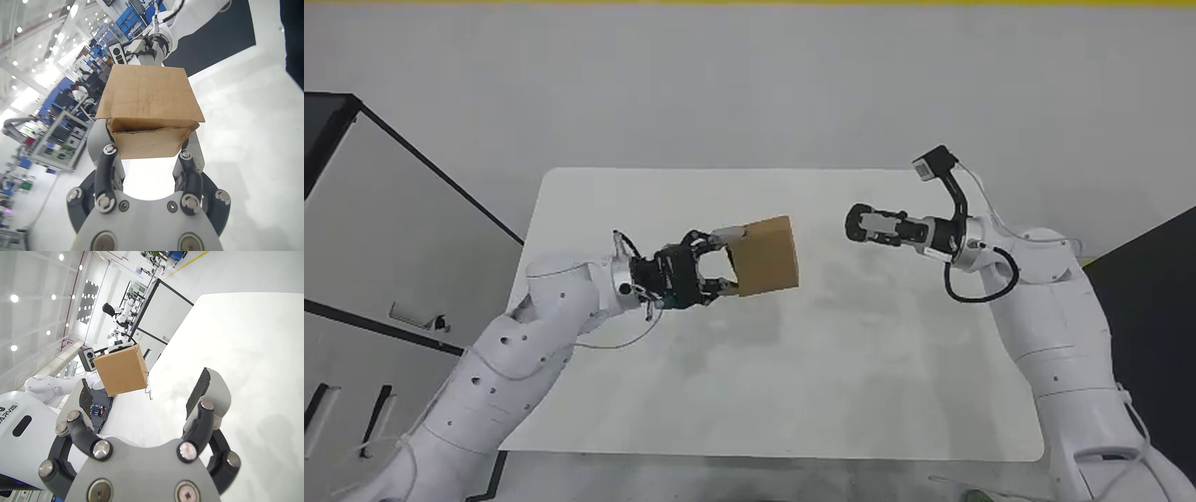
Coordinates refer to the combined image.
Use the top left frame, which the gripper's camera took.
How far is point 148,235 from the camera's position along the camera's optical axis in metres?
0.051

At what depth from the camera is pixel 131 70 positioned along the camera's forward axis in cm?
12.3

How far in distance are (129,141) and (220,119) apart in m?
0.362

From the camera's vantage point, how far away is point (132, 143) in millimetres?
108

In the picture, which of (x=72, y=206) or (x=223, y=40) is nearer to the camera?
(x=72, y=206)

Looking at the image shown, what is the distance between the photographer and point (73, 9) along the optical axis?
15.979 feet

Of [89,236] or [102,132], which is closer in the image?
[89,236]

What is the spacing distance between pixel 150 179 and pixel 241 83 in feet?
1.532

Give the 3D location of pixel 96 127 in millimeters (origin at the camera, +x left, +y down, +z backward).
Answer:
(46, 1, -98)

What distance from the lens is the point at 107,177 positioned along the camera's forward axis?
2.87 inches

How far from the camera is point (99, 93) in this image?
13.056ft

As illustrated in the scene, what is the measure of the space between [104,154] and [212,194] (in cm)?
8.0

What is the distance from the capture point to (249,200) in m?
0.223

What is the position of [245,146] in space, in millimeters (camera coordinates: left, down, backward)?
(-251, 52, -281)

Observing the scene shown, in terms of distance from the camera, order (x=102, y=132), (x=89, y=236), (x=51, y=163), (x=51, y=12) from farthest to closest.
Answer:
(x=51, y=12) > (x=51, y=163) > (x=102, y=132) > (x=89, y=236)

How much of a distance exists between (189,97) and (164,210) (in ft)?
0.292

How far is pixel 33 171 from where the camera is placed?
5452mm

